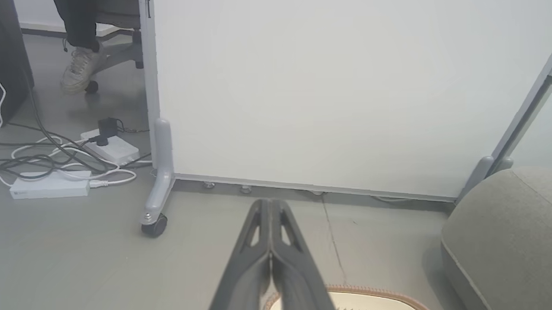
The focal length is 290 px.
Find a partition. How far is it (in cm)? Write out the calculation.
Location: (340, 72)
Endpoints: (157, 78), (536, 78)
Size in the image = 536 − 157 = 379 px
Real size ≈ 98.0 cm
Distance from the camera = focal length × real size ÷ size in the image = 290 × 98.0 ÷ 379 = 75.0 cm
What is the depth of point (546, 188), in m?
0.522
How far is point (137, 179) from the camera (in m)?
0.936
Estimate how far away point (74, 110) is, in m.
1.289
